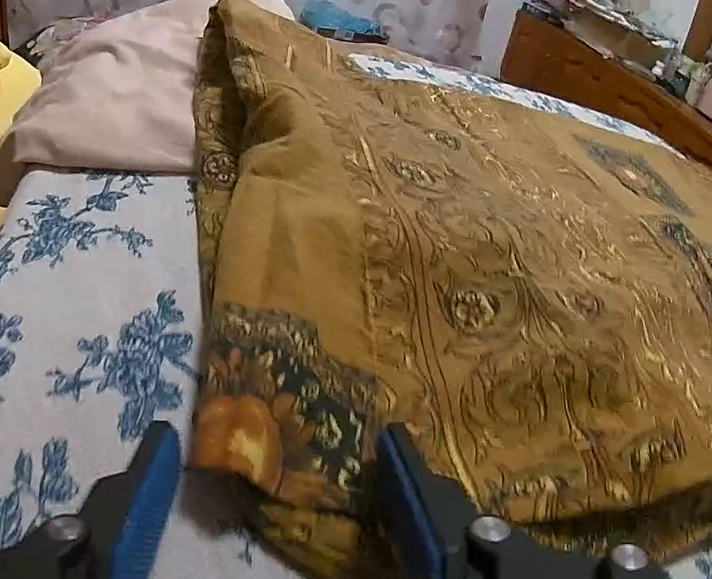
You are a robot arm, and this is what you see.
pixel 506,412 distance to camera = 14.7 cm
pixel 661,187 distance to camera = 38.0 cm
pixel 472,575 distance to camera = 7.1 cm
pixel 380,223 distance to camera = 18.2 cm
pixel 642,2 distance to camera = 164.6 cm
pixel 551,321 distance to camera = 17.0 cm
